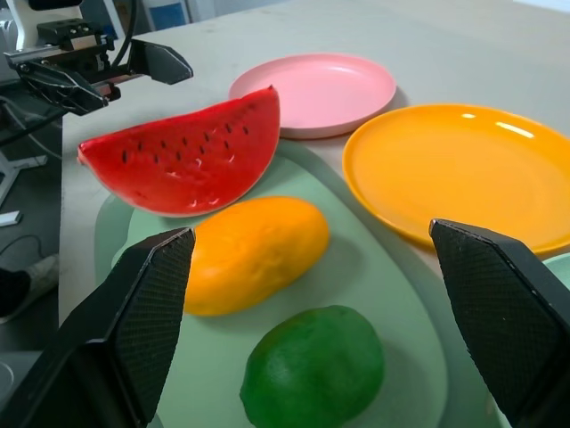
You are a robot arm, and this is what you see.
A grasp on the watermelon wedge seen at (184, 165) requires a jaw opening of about 7.3 cm.
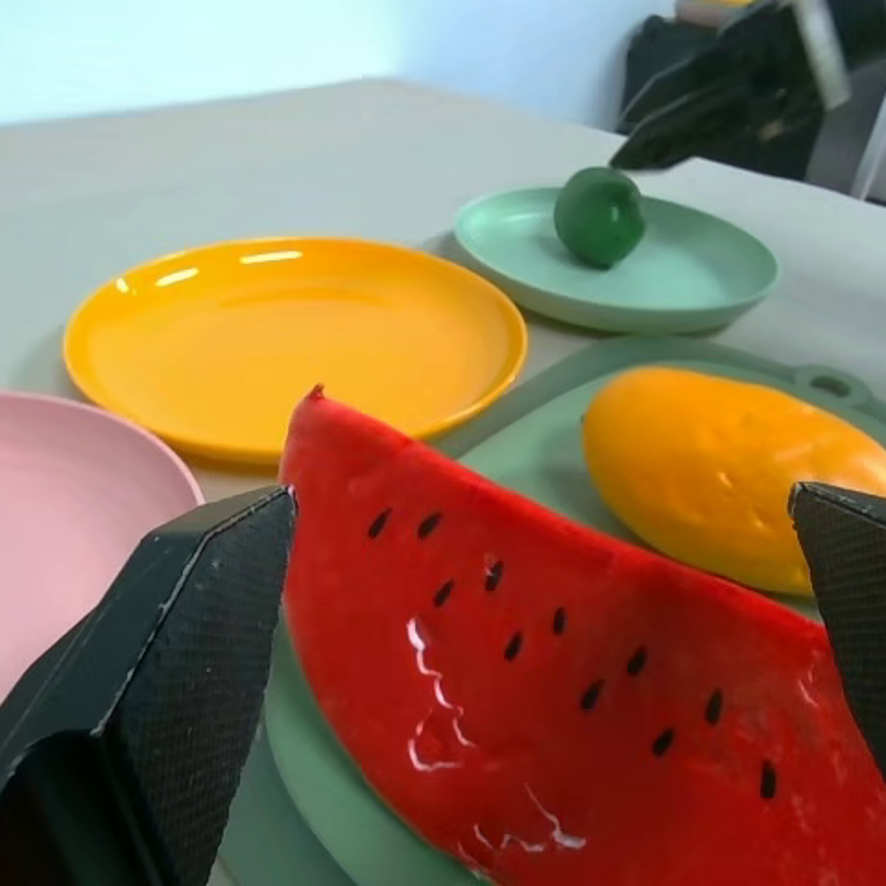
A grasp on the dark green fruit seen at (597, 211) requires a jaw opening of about 5.3 cm.
